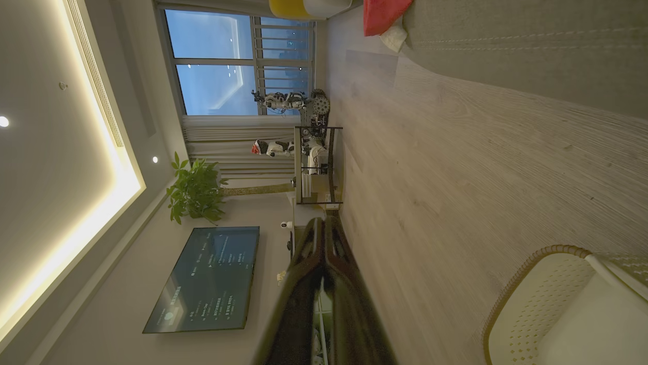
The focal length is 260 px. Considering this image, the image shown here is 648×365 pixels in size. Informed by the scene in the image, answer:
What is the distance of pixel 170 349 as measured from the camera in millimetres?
1902

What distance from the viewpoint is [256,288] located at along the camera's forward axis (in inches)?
91.27

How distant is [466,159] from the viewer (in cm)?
73.6

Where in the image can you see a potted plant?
(195, 191)

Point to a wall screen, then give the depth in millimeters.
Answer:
(206, 279), 2389 millimeters

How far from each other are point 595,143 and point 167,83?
4.179m

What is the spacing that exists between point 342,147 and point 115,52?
2.924 m

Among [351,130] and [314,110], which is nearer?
[351,130]

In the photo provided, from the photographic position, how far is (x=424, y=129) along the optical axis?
0.964 meters

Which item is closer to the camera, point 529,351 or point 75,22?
point 529,351

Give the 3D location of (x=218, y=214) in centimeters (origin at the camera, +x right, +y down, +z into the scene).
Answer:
(-135.0, 41.1, 331.3)

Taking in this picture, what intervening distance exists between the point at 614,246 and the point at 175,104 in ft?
14.064

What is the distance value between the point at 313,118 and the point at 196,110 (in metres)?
1.853

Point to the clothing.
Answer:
(381, 12)

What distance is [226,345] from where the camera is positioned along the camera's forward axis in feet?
6.251

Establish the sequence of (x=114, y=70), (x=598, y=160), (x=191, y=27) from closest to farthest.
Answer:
(x=598, y=160) < (x=114, y=70) < (x=191, y=27)

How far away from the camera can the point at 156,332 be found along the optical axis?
1992 millimetres

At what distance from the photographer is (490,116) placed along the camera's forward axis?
63.8 centimetres

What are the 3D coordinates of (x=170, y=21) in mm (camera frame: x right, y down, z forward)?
(-2011, -2117, 3348)

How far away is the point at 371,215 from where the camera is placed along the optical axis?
1.679 m
